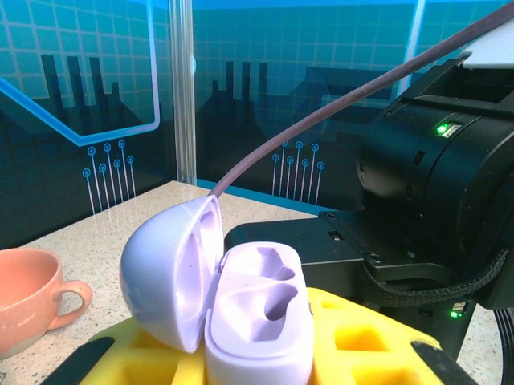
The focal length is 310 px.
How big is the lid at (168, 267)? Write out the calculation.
Actual span ≈ 2.8 cm
Edge pixels: (152, 335), (185, 202)
Span in pixels = √((185 - 152)² + (335 - 202)²) = 137 px
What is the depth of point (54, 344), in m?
0.339
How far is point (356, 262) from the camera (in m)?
0.119
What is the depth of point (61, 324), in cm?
34.2
